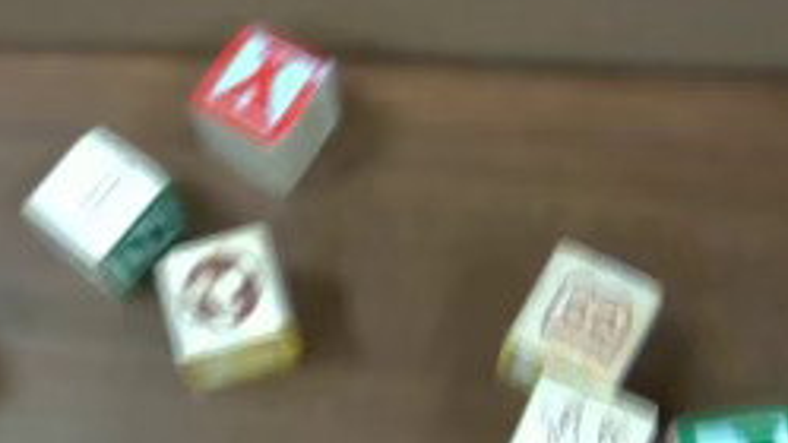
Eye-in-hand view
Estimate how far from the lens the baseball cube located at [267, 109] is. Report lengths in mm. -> 289 mm.
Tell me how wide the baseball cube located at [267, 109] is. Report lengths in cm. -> 3.8 cm.
